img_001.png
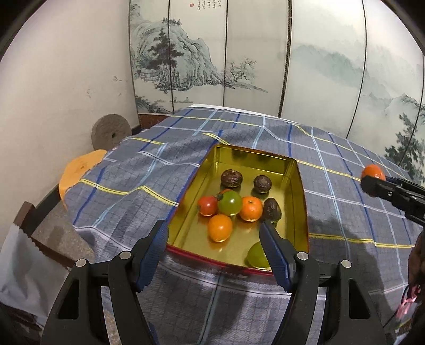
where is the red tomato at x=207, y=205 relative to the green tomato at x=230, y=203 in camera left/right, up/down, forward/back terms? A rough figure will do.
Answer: 0.03 m left; 0.01 m down; 0.02 m forward
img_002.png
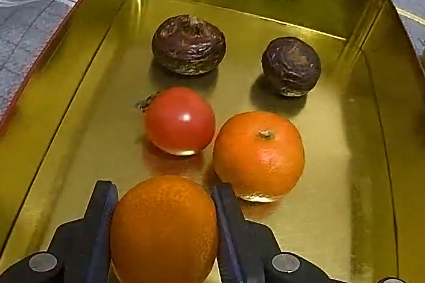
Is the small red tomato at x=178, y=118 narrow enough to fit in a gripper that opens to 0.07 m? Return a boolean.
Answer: true
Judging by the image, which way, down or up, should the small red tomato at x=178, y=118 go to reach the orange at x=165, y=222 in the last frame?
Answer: down
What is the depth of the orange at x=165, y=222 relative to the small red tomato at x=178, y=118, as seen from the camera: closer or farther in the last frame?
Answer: closer
